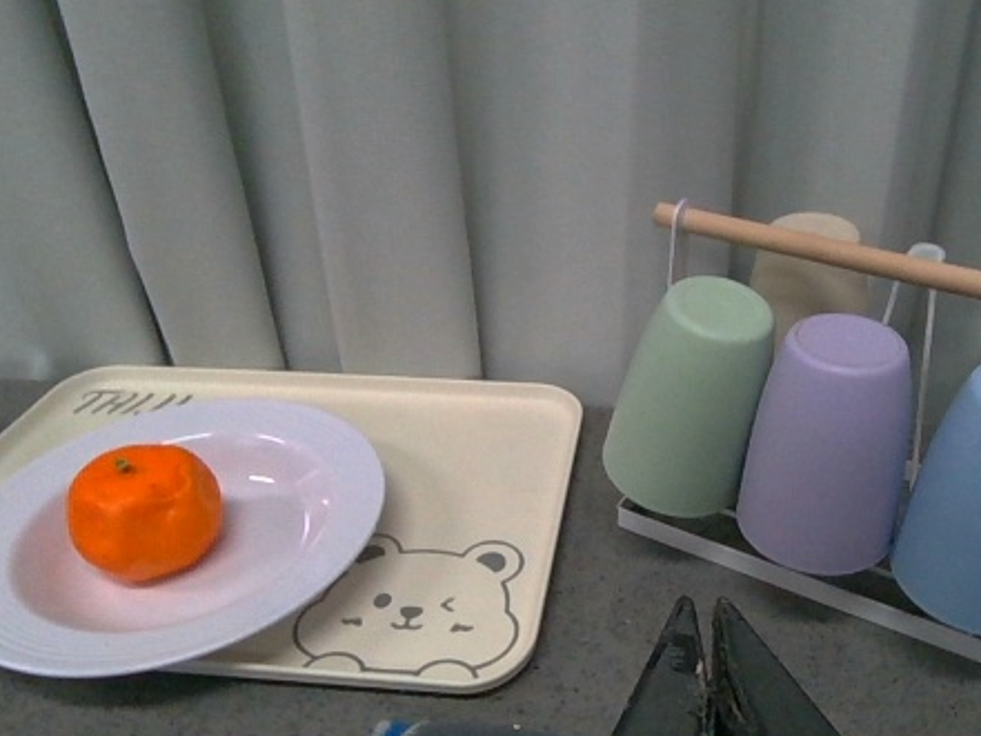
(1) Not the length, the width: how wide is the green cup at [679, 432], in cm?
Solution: I'd say 6.7 cm.
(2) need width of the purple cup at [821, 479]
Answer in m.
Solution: roughly 0.070 m
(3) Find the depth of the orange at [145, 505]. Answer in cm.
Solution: Looks like 45.5 cm.
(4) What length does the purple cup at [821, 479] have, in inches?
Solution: Roughly 4.8 in at its longest.
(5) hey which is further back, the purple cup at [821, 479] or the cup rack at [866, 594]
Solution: I think the cup rack.
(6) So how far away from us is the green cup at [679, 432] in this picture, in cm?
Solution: 42.7 cm.
